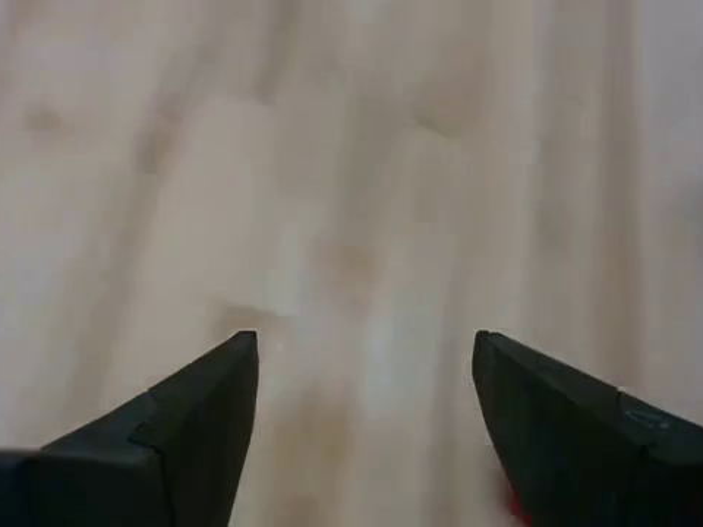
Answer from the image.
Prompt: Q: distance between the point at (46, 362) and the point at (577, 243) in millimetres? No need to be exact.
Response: roughly 320 mm

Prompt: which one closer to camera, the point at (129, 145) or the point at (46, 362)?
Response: the point at (46, 362)

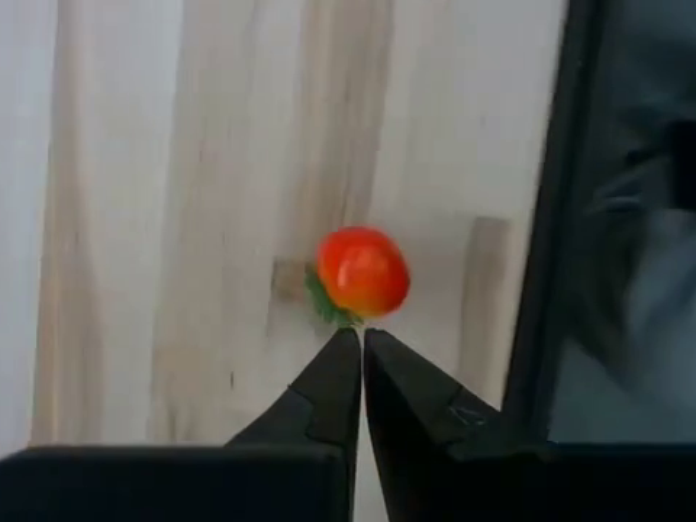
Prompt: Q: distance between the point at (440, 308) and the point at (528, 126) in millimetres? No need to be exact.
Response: roughly 78 mm

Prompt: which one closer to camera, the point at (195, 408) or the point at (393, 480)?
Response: the point at (393, 480)

